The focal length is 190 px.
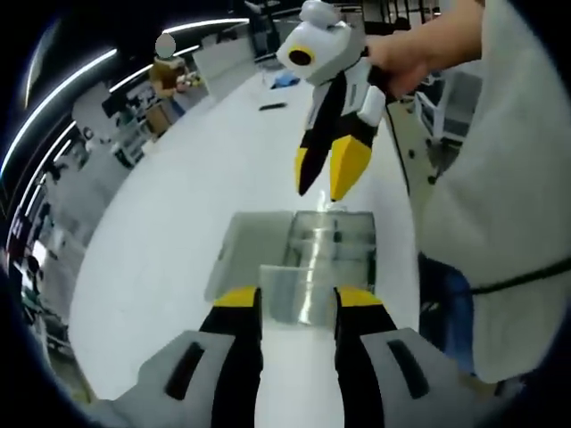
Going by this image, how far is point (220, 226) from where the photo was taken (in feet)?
1.190

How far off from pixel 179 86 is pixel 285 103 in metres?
1.031

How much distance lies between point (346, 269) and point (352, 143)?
0.673ft

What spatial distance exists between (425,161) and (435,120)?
1.837 ft

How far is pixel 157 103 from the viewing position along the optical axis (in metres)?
2.616

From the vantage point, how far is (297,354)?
7.88 inches

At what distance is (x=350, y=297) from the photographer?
0.092m

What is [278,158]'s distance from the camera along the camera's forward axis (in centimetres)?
45.4

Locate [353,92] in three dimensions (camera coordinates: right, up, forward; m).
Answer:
(0.046, 0.089, 0.122)

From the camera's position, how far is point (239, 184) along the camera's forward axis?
1.398 feet

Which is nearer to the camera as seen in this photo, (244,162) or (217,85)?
(244,162)

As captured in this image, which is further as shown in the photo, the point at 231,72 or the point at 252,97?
the point at 231,72

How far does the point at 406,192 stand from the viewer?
0.318 meters

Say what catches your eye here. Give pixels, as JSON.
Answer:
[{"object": "clear divider plate", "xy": [298, 287]}, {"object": "white sleeve", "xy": [500, 178]}]

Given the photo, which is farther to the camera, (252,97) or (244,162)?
(252,97)

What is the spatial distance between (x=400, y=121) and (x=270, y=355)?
235.6 cm

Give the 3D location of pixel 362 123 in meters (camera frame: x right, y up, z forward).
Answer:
(0.045, 0.056, 0.111)

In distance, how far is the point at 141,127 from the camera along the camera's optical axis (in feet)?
6.725
